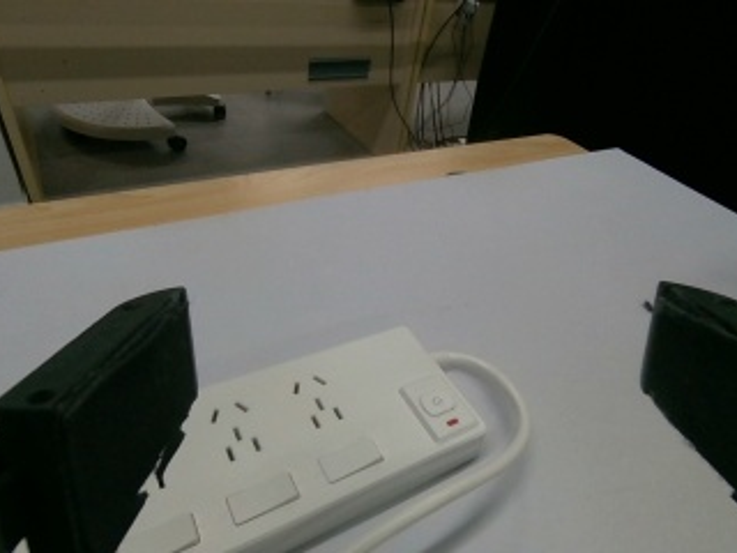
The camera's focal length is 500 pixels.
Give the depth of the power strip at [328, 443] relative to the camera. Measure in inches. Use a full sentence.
The camera is separated from the power strip at [328, 443] by 9.7 inches.
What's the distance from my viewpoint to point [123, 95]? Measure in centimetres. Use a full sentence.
The camera sees point [123, 95] at a depth of 132.8 centimetres.
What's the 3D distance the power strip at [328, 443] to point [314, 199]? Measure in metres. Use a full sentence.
From the power strip at [328, 443] to point [314, 199] it is 0.278 metres.
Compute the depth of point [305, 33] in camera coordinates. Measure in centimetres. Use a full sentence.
The depth of point [305, 33] is 144.6 centimetres.
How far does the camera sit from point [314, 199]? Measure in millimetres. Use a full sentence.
The distance between the lens and point [314, 199] is 474 millimetres.
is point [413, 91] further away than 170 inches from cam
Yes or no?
no
